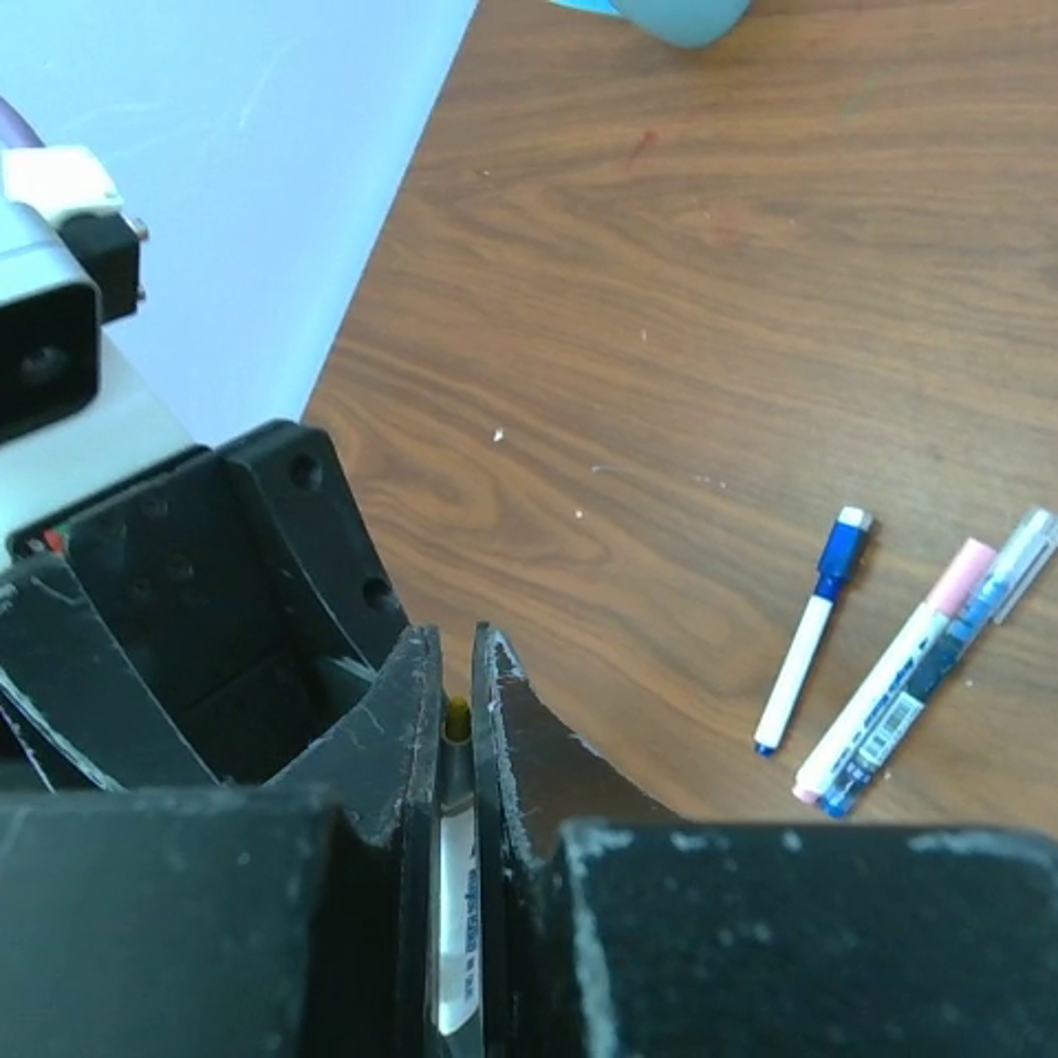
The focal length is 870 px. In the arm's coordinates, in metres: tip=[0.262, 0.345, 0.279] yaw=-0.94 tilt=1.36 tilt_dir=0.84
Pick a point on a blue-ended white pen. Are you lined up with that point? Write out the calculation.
Blue-ended white pen: pixel (843, 549)
Where the gripper would land if lowered vertically: (950, 782)
Error right in the image ≈ -0.017 m
Error up in the image ≈ 0.094 m
Image right, in the arm's axes = (cos(yaw), sin(yaw)) = (cos(-0.94), sin(-0.94)) = (0.590, -0.808)
Image up, in the arm's axes = (-sin(yaw), cos(yaw)) = (0.808, 0.590)
Move = error right * image right + error up * image up = -0.017 * (0.590, -0.808) + 0.094 * (0.808, 0.590) = (0.066, 0.069) m
Goal = tip + move = (0.262, 0.345) + (0.066, 0.069) = (0.328, 0.414) m
Distance to move = sqrt(0.066^2 + 0.069^2) = 0.095 m
Lined up (within 0.02 m)? 0.095 >= 0.02, so no
